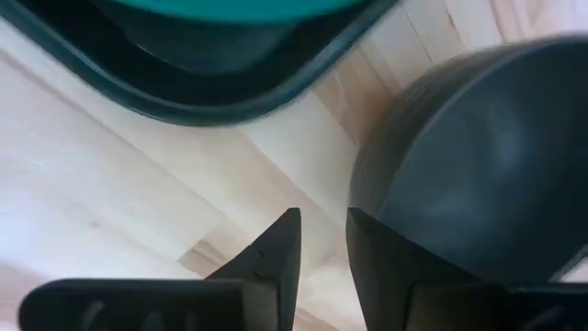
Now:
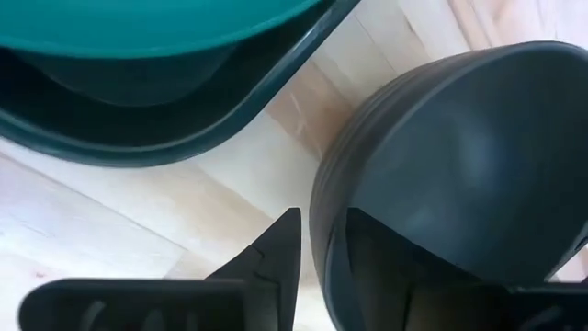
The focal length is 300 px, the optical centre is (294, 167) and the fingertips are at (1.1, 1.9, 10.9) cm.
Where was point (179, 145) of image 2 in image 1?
[230, 112]
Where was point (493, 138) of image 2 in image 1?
[525, 132]
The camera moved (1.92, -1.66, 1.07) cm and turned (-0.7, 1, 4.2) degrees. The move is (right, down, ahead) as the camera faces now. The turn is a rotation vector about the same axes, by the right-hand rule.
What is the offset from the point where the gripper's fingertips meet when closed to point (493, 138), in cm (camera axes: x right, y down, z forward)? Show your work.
Match in image 1: (525, 132)
Lens distortion: small
With the camera's turn undone = (525, 132) rotated by (0.7, -1, -4.2) degrees = (514, 112)
Parallax in y = 112 - 138 = -26 px
Pixels from centre = 112 - 167 = -55 px
Depth = (focal length × move down - pixels from centre × move ahead) / parallax = (300 × (-1.66) - (-55) × 1.07) / (-26) = (-498 - (-58.85)) / (-26) = -439.15 / (-26) = 16.9 cm
Right of the camera ≈ 11.4 cm
Down from the camera ≈ -1.6 cm
Offset = (right, down, depth) - fingertips = (11.4, -1.6, 16.9) - (1.1, 1.9, 10.9) = (10.3, -3.5, 6.0) cm
Would the fingertips close on that exact spot? no
